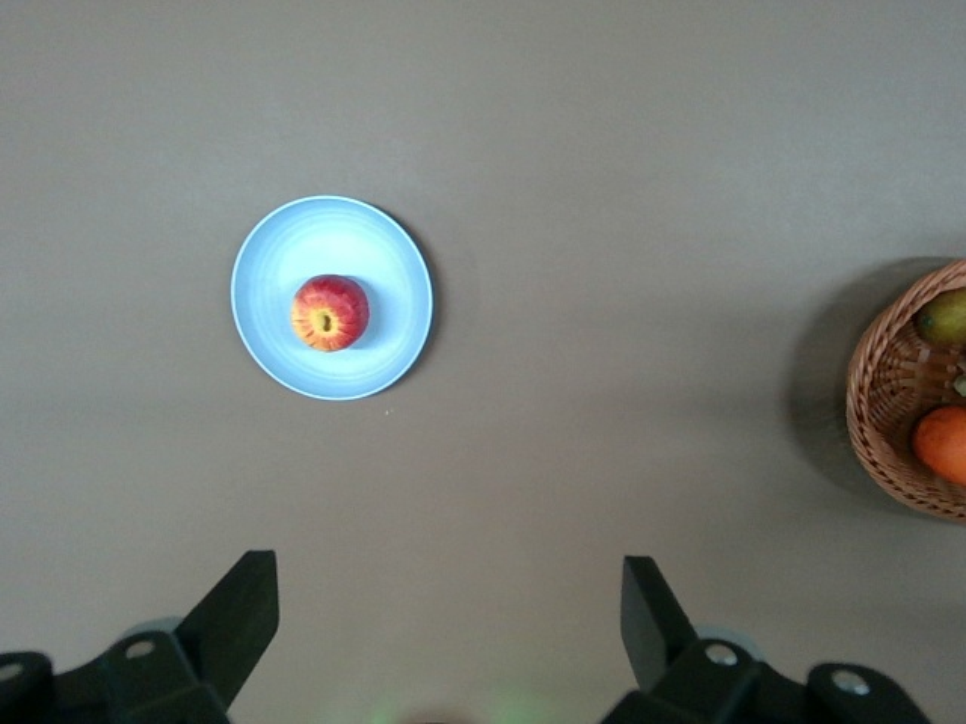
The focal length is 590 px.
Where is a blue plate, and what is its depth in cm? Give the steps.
Position in the image: (320, 234)
Edges: (332, 196), (332, 398)
Apparent span = 398 - 196 = 202 px
Actual span: about 19.7 cm
Depth = focal length * actual span / apparent span = 590 * 19.7 / 202 = 57.5 cm
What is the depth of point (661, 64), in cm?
52.6
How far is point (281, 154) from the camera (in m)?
0.563
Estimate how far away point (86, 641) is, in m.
0.694
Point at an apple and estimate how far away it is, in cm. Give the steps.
Position in the image: (329, 305)
Edges: (290, 312), (369, 312)
Apparent span = 369 - 290 = 79 px
Actual span: about 7.0 cm
Depth = focal length * actual span / apparent span = 590 * 7.0 / 79 = 52.3 cm
